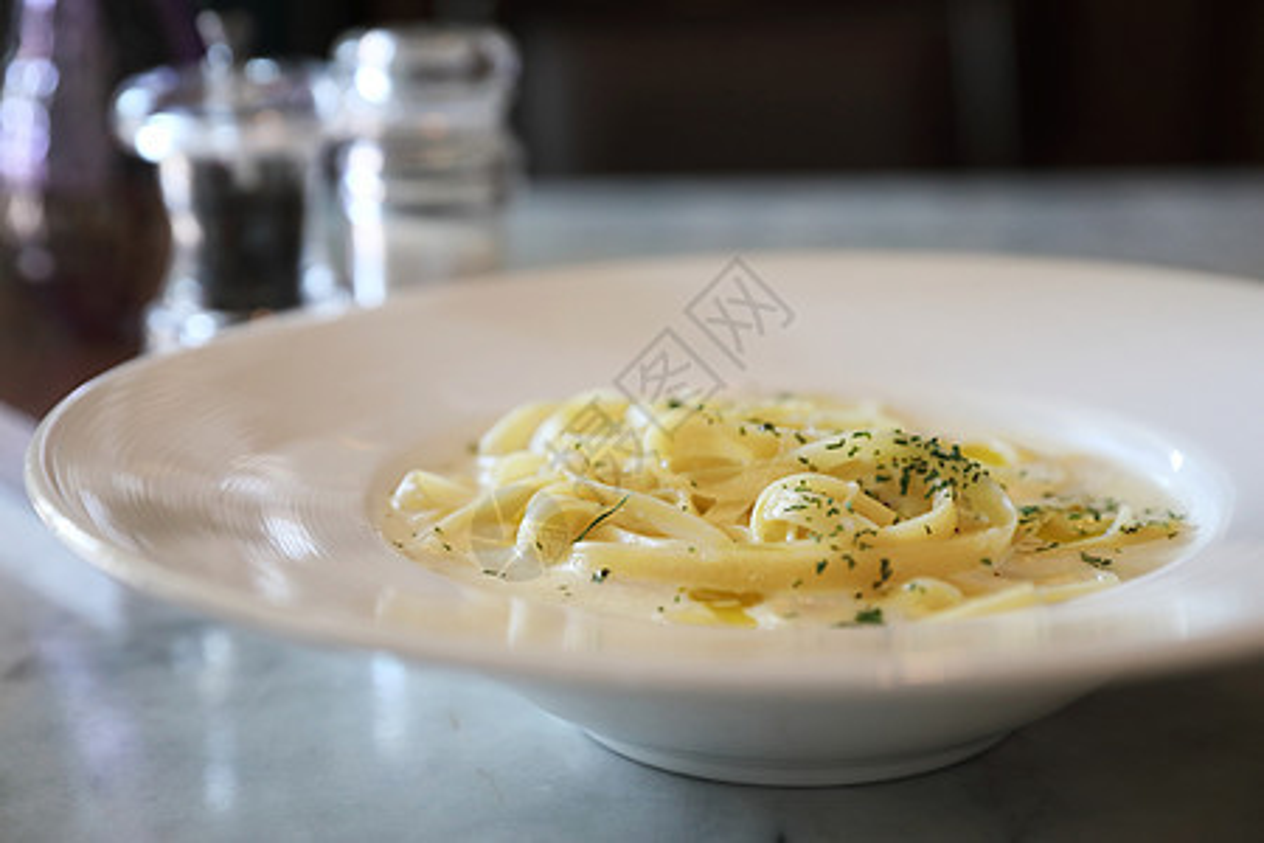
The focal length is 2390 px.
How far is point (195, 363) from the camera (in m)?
0.48
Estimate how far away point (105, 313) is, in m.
0.63
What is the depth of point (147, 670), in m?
0.46
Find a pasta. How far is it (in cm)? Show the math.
Pixel: (776, 515)
Opposite edges: (394, 493), (1181, 532)
Size in the image = sqrt((1181 - 394)**2 + (532 - 493)**2) = 788 px
Actual size ~ 14.5 cm
Distance = focal length * actual size / size in the image = 2390 * 14.5 / 788 = 44.0 cm
